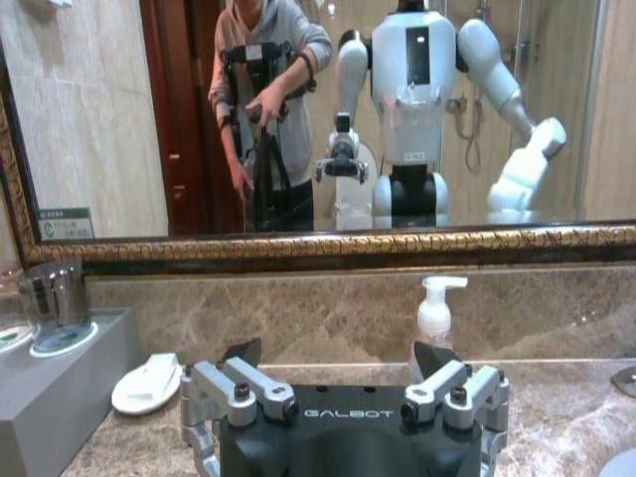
| depth reading for the point at [181, 151] (mm) | 1765 |
| the point at [426, 272] observed depth (mm) | 512 |
| lens-to-point at [165, 30] distance (mm) | 1662 |
| depth at the point at [425, 272] (mm) | 512 |
| distance from camera to the point at [249, 332] (mm) | 548 |
